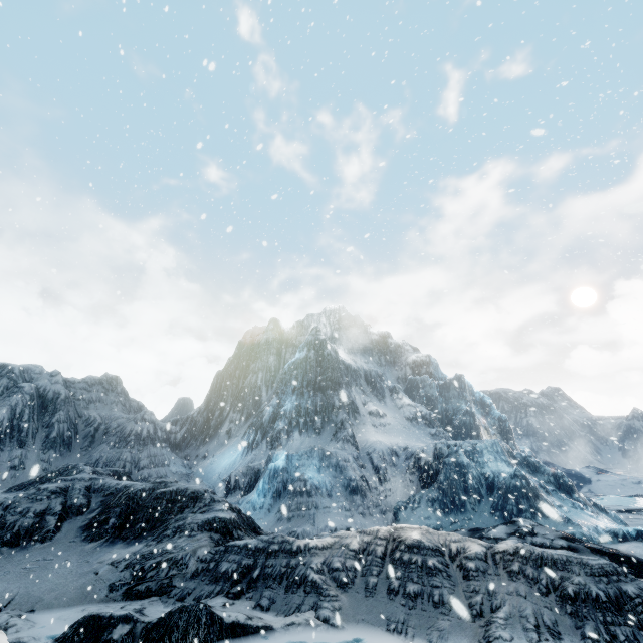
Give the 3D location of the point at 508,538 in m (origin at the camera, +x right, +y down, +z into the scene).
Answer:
(8.04, 9.29, 13.80)

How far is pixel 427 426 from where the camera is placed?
34.7 meters

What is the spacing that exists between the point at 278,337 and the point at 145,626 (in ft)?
149

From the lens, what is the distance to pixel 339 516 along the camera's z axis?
1775cm

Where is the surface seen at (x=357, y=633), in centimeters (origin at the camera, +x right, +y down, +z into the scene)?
(78, 686, 707)

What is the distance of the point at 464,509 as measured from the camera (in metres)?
18.9

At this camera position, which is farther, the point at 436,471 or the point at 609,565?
the point at 436,471

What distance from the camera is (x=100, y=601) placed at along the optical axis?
8.34 metres

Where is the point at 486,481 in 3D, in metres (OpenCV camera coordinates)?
(10.38, 10.06, 20.19)

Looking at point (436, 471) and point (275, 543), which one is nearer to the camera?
point (275, 543)

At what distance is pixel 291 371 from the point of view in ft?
119

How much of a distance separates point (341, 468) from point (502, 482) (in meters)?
9.75

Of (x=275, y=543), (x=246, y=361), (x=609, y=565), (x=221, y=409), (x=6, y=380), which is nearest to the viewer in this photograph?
(x=609, y=565)

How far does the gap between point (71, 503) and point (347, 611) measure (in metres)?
12.3

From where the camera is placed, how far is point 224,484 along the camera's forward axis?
2739 centimetres

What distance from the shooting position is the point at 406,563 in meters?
8.81

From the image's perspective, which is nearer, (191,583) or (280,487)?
(191,583)

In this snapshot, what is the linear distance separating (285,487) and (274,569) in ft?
37.8

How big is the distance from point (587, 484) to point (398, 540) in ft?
214

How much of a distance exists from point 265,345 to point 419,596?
4193cm

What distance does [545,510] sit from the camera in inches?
679

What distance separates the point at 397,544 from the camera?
9688 millimetres

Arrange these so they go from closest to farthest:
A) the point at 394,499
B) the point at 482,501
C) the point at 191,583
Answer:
the point at 191,583 → the point at 482,501 → the point at 394,499
